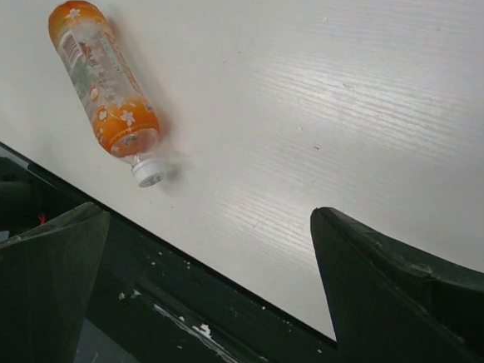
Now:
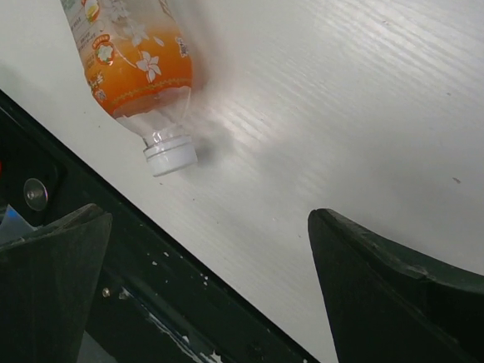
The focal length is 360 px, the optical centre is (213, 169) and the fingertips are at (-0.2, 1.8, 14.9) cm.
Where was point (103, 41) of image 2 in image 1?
[101, 109]
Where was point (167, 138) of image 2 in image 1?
[143, 159]
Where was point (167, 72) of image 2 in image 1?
[139, 120]
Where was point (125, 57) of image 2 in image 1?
[113, 114]
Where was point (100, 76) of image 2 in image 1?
[101, 128]
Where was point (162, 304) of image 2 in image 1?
[162, 294]
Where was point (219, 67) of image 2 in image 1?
[178, 121]
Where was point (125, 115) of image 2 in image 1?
[120, 154]
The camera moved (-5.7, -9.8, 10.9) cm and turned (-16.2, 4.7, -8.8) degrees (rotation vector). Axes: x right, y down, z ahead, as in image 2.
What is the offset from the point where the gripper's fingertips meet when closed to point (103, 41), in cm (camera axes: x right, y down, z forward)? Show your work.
Same point in image 1: (101, 109)
Lens distortion: small
Without the rotation = (101, 109) rotated by (16.2, -4.7, 8.8) degrees = (75, -29)
Shift in y = -29 - 41 = -70 px
Pixels from centre = -29 - 169 = -198 px
Depth = (focal length · move down - pixels from centre · move ahead) / shift = (360 · (-9.8) - (-198) · 10.9) / (-70) = (-3528 - (-2158.2)) / (-70) = -1369.8 / (-70) = 19.6 cm
Right of the camera = (x - centre x) · depth / focal length = (103 - 213) · 19.6 / 360 = -6.0 cm
Down from the camera = (y - centre y) · depth / focal length = (41 - 169) · 19.6 / 360 = -7.0 cm
Offset = (right, down, depth) - fingertips = (-6.0, -7.0, 19.6) - (-0.2, 1.8, 14.9) = (-5.8, -8.8, 4.7) cm
Between the fingers? no
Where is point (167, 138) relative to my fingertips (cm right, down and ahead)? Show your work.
Same point in image 1: (143, 159)
Lens distortion: small
Without the rotation = (143, 159) rotated by (16.2, -4.7, 8.8) degrees = (118, 38)
Shift in y = 38 - 138 = -100 px
Pixels from centre = 38 - 169 = -131 px
Depth = (focal length · move down - pixels from centre · move ahead) / shift = (360 · (-9.8) - (-131) · 10.9) / (-100) = (-3528 - (-1427.9)) / (-100) = -2100.1 / (-100) = 21.0 cm
Right of the camera = (x - centre x) · depth / focal length = (167 - 213) · 21.0 / 360 = -2.7 cm
Down from the camera = (y - centre y) · depth / focal length = (138 - 169) · 21.0 / 360 = -1.8 cm
Offset = (right, down, depth) - fingertips = (-2.7, -1.8, 21.0) - (-0.2, 1.8, 14.9) = (-2.5, -3.6, 6.1) cm
Between the fingers? no
